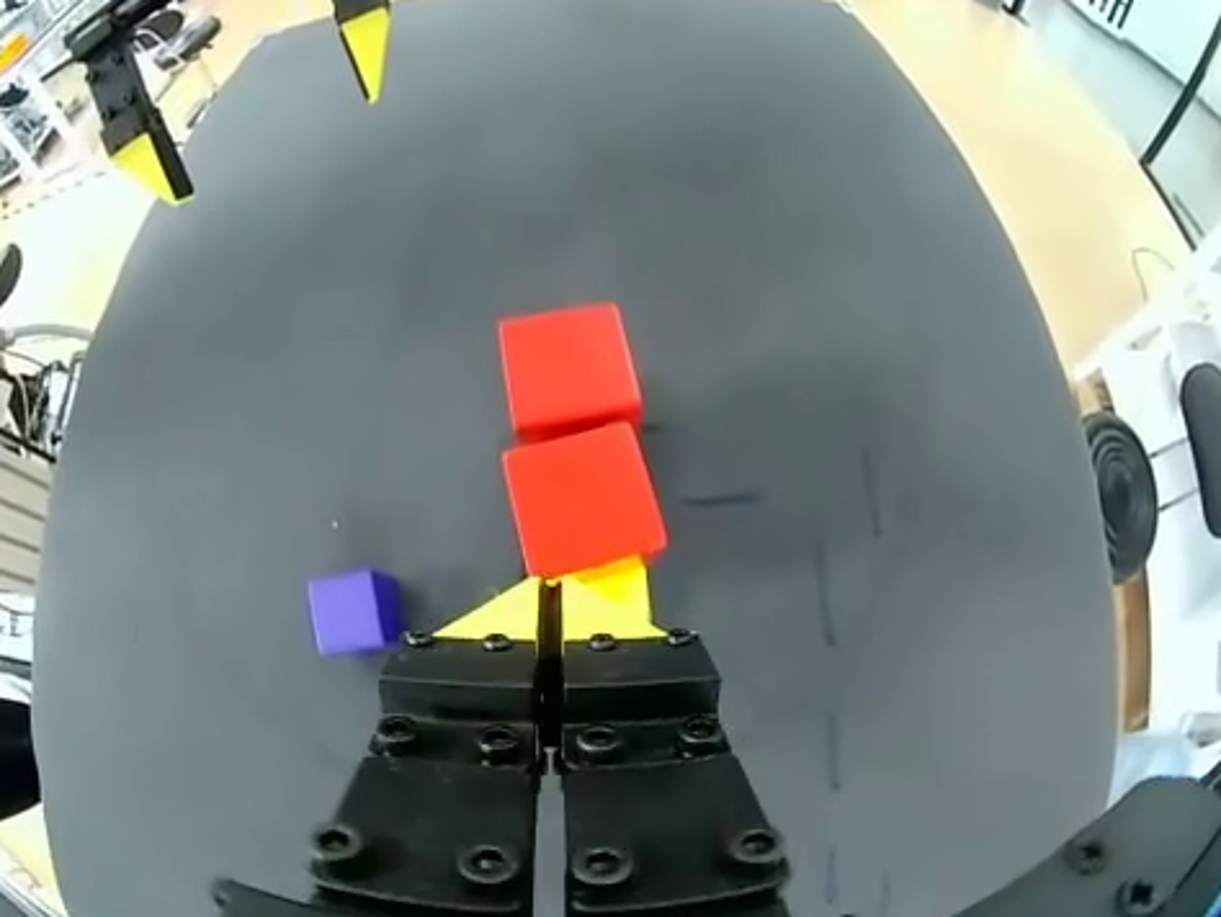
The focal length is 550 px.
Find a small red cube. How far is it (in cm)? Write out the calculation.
Location: (580, 488)
Edge pixels: (516, 518), (651, 485)
Span in the image = sqrt((651 - 516)**2 + (518 - 485)**2) = 139 px
Real span ~ 3.0 cm
Depth = focal length * real span / span in the image = 550 * 3.0 / 139 = 11.9 cm
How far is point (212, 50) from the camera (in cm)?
204.7
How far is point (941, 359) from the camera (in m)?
0.254
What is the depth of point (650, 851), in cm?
4.5
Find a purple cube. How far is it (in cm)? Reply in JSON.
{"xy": [356, 611], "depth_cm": 18.5}
